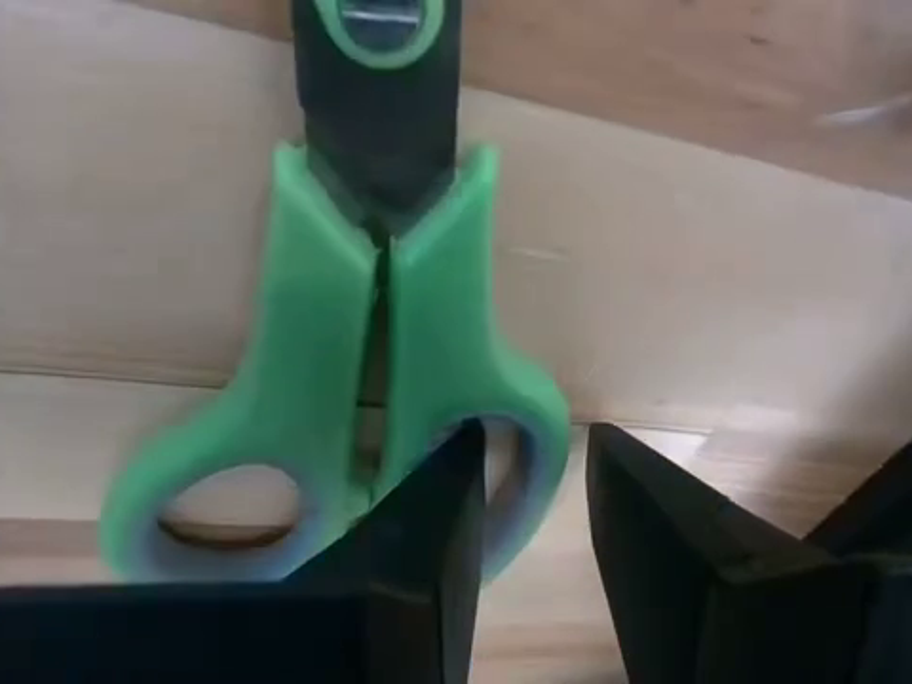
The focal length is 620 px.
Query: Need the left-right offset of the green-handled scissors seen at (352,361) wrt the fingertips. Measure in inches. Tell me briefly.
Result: Roughly 1.1 inches left for the green-handled scissors seen at (352,361).
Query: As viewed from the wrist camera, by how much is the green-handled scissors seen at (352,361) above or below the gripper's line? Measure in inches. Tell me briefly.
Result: 0.9 inches up in the wrist view.
